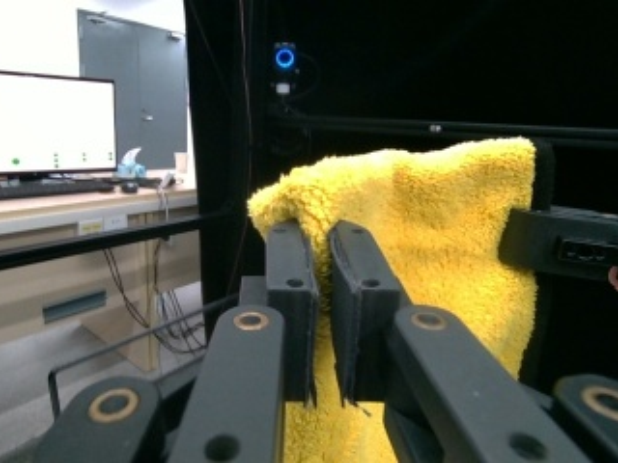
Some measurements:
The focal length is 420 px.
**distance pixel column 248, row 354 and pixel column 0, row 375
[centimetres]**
199.3 centimetres

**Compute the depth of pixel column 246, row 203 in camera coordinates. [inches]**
56.2 inches

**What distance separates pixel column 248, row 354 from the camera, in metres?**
0.063 metres

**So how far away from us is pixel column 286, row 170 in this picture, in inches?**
58.1 inches

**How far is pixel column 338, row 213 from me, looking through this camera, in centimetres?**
11.8 centimetres

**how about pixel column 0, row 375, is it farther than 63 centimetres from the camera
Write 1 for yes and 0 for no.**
1

